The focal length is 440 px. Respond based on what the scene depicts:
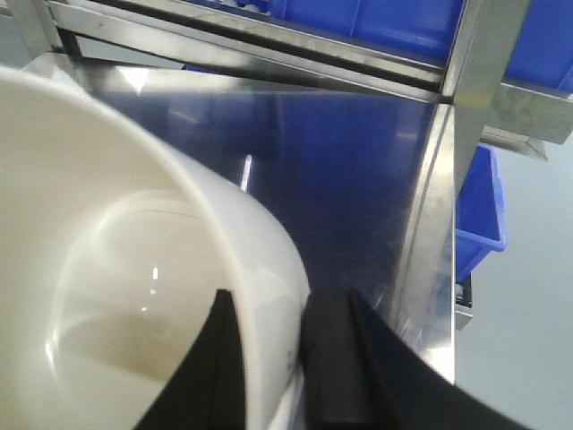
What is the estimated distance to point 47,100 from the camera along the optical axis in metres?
0.114

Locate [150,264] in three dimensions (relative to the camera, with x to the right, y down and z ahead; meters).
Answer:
(-0.051, 0.024, 0.168)

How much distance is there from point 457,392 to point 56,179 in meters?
0.134

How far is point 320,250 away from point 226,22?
1.258 feet

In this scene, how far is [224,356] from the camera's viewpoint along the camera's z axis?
8.2cm

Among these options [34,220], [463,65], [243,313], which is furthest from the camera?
[463,65]

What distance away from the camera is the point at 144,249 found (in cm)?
16.6

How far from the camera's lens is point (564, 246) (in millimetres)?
1221

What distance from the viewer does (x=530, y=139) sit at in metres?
0.634

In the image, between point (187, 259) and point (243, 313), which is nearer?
point (243, 313)

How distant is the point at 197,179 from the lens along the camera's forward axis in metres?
0.098

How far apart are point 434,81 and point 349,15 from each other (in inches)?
5.61

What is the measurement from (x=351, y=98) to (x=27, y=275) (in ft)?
1.545

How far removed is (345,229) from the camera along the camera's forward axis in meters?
0.400

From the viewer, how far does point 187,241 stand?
165 millimetres

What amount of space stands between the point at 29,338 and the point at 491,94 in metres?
0.552

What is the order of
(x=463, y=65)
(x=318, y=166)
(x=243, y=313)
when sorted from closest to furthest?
(x=243, y=313), (x=318, y=166), (x=463, y=65)

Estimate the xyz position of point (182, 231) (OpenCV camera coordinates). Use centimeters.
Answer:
(-3.9, 1.1, 16.5)

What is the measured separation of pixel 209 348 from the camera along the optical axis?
0.084m

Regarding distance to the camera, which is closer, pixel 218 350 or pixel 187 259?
pixel 218 350

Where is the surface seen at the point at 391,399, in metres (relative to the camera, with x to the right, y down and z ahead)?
(0.016, 0.030, 0.067)

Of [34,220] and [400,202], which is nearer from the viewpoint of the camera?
[34,220]
